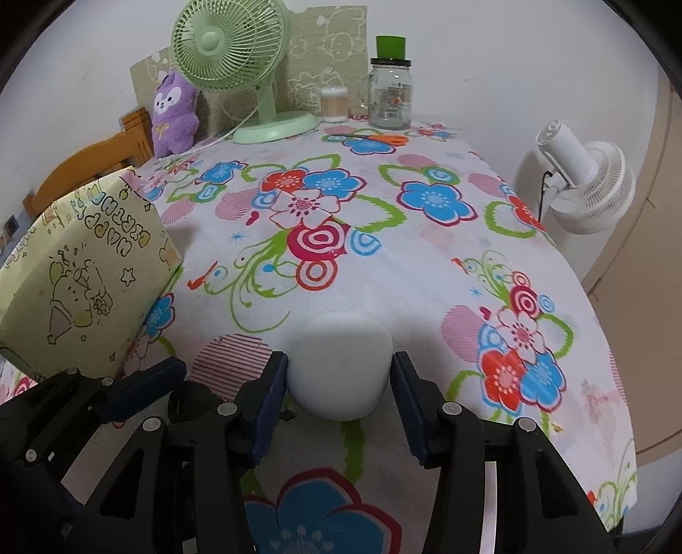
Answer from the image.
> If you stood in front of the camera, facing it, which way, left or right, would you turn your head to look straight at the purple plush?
Right.
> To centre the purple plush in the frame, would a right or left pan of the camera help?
Left.
